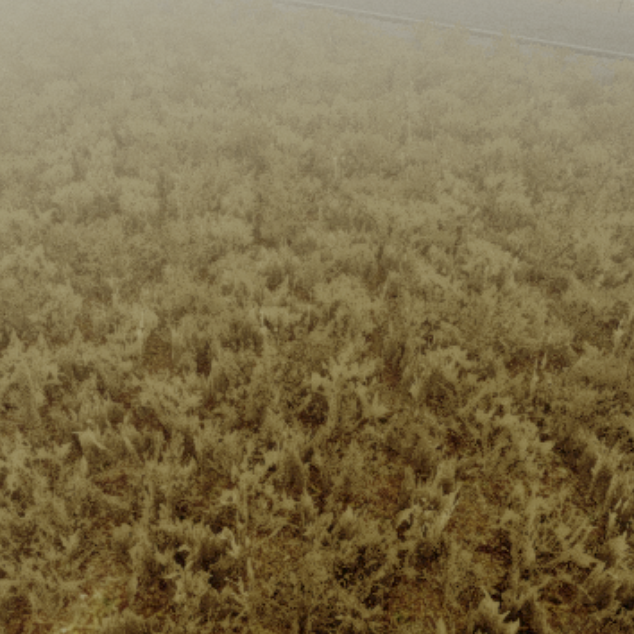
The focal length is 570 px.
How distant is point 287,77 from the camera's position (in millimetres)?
11120

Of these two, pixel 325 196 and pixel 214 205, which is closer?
pixel 214 205

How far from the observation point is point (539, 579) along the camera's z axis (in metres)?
3.65

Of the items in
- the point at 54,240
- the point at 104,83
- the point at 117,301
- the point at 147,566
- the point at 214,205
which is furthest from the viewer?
the point at 104,83

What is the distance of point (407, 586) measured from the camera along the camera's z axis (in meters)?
3.72

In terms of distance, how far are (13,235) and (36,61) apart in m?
6.20

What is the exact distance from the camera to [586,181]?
26.7 feet

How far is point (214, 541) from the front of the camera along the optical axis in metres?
3.57

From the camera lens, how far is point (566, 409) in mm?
4388

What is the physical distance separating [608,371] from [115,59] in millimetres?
9519

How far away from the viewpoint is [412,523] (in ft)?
12.7

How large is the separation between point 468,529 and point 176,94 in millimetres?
8311

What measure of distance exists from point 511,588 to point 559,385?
1.60 metres

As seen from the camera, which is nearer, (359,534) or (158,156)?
(359,534)

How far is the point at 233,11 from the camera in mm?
15944

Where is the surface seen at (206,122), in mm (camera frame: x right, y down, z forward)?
(-1670, -2947, 8356)

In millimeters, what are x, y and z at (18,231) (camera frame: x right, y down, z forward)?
(-2998, -866, 5583)

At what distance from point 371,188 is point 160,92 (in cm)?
511

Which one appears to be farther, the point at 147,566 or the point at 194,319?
the point at 194,319

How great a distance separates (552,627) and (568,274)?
12.4 ft

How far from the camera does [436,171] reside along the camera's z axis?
8044mm

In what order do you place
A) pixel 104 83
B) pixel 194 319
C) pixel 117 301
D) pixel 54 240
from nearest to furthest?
pixel 194 319, pixel 117 301, pixel 54 240, pixel 104 83

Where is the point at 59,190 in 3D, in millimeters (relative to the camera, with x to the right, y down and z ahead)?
(-2980, -1474, 6413)
